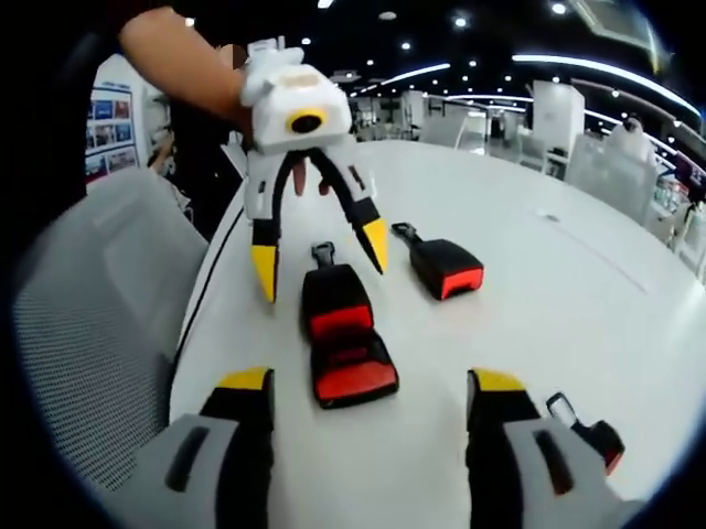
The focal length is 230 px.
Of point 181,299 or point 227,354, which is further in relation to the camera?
point 181,299

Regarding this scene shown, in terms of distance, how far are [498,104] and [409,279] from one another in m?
6.439

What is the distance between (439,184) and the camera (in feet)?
1.632

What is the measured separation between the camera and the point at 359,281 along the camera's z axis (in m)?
0.188

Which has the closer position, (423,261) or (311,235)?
(423,261)

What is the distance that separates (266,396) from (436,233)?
28.0 centimetres

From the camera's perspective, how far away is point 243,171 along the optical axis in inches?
38.38

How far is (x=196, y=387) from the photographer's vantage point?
5.20 inches

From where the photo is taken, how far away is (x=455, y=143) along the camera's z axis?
3.895ft

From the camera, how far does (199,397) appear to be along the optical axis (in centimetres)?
12.5

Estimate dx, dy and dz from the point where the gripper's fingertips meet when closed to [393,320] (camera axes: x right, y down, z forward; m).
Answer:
(0.022, -0.021, 0.060)

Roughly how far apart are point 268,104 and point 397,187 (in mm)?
400

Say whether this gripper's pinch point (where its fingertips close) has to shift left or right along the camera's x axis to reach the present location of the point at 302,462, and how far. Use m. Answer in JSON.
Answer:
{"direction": "left", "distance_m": 0.038}

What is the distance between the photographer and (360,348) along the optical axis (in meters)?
0.133

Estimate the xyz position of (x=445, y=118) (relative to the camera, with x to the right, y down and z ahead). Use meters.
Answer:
(0.588, -1.065, 1.312)

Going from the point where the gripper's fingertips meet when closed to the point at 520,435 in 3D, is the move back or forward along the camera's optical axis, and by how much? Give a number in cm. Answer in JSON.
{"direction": "back", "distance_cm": 8.1}

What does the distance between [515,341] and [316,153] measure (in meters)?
0.232

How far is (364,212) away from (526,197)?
47.7cm

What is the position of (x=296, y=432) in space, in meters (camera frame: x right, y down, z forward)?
(-0.040, 0.099, 0.113)

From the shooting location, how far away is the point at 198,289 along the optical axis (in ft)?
0.771

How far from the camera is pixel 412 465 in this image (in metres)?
0.093

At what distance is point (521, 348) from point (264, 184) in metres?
0.250

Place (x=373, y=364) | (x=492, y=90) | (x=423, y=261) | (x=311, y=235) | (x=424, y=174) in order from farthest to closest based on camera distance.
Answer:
(x=492, y=90), (x=424, y=174), (x=311, y=235), (x=423, y=261), (x=373, y=364)

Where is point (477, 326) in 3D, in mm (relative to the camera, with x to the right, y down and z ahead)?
(94, 46, 170)

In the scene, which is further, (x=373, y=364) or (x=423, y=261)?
(x=423, y=261)

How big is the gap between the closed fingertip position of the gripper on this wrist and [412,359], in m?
0.042

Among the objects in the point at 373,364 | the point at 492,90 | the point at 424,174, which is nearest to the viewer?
the point at 373,364
